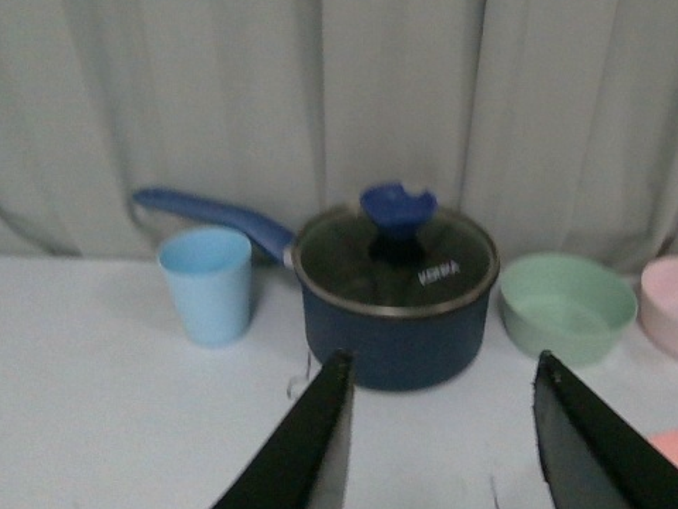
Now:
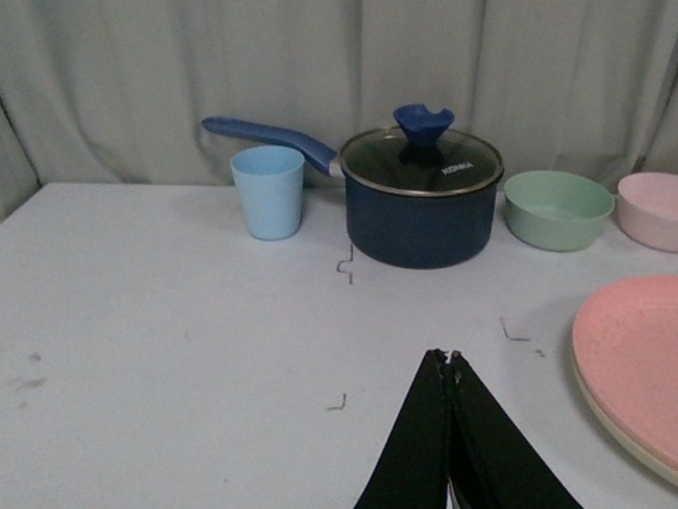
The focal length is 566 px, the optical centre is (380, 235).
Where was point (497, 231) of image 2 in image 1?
[492, 334]
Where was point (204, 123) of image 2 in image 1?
[135, 197]
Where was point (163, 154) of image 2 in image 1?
[90, 228]
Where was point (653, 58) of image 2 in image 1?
out of view
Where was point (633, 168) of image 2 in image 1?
[659, 250]
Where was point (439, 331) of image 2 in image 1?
[410, 502]
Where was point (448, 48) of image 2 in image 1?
[432, 113]
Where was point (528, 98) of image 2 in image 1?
[532, 171]
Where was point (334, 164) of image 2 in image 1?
[288, 254]
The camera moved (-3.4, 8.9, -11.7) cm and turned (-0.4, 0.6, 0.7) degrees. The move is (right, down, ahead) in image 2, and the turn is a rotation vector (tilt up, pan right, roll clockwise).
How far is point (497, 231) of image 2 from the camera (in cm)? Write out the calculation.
Same point in image 1: (492, 334)
Lens distortion: small
Without the rotation = (492, 334) rotated by (0.4, -0.6, -0.7) degrees = (487, 328)
Disparity in y = 328 − 231 = 97 px
Pixels from centre = 328 − 235 = 93 px
Depth = (focal length × move down − pixels from centre × move ahead) / disparity = (566 × 8.9 − 93 × (-11.7)) / 97 = (5037.4 − (-1088.1)) / 97 = 6125.5 / 97 = 63.1 cm
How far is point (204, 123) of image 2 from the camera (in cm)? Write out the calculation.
Same point in image 1: (135, 197)
Lens distortion: small
Without the rotation = (135, 197) rotated by (0.4, -0.6, -0.7) degrees = (127, 196)
Disparity in x = 127 − 204 = -77 px
Pixels from centre = 127 − 380 = -253 px
Depth = (focal length × move right − pixels from centre × move ahead) / disparity = (566 × (-3.4) − (-253) × (-11.7)) / (-77) = (-1924.4 − 2960.1) / (-77) = -4884.5 / (-77) = 63.4 cm
